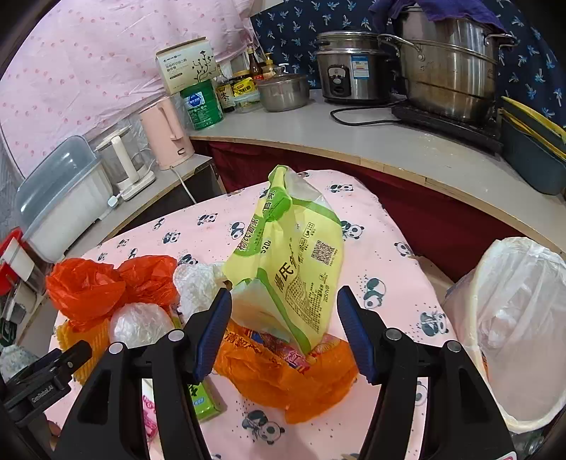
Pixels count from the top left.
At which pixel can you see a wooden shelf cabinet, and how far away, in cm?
Not found
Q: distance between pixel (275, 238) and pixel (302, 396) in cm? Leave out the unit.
11.9
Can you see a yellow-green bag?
Yep
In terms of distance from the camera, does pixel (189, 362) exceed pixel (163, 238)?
Nope
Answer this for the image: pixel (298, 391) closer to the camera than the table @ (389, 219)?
Yep
